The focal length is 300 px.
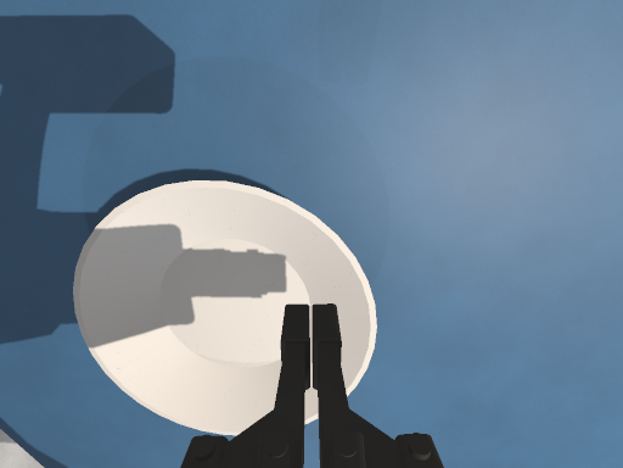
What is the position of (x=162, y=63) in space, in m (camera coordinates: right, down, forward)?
(-0.063, -0.072, 0.127)

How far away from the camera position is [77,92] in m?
0.132

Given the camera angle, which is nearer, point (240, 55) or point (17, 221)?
point (240, 55)

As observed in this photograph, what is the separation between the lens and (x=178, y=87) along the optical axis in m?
0.130

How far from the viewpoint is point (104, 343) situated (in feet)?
0.512

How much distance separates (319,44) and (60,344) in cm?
22.2

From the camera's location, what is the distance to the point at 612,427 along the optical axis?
0.189m

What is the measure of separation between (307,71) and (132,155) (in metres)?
0.090

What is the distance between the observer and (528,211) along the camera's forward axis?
0.469 ft

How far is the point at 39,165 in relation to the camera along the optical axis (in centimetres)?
14.4

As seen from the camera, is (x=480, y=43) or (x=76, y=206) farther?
(x=76, y=206)

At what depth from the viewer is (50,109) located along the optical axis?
0.135m

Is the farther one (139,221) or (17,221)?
(17,221)

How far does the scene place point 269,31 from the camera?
0.397ft

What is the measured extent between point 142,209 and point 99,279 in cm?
4.7

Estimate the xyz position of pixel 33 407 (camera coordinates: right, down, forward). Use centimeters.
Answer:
(-18.9, 11.8, 20.3)

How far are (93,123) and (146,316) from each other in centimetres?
9.9

